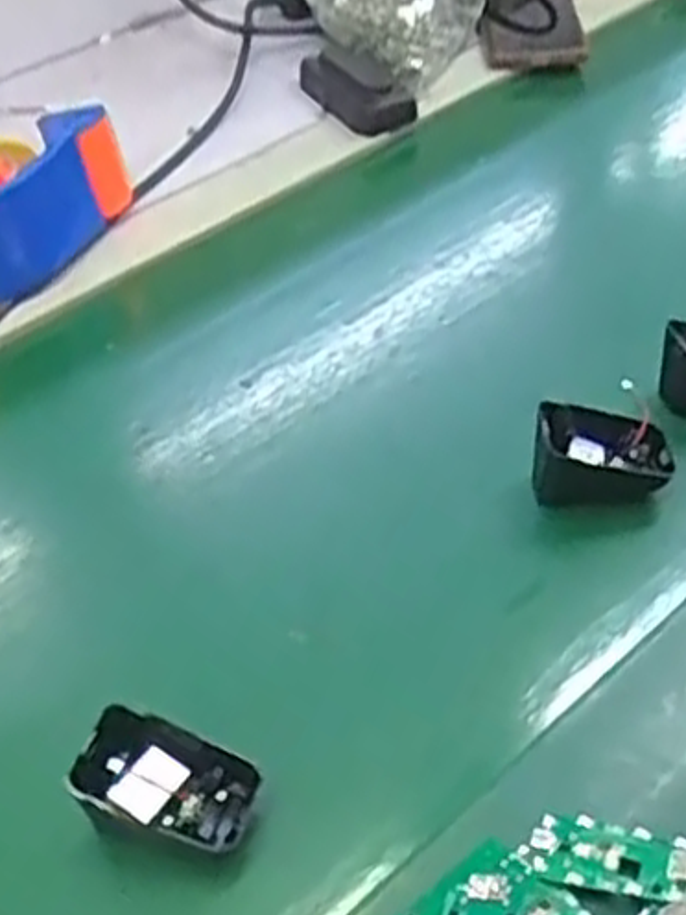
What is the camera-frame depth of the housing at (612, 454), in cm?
59.0
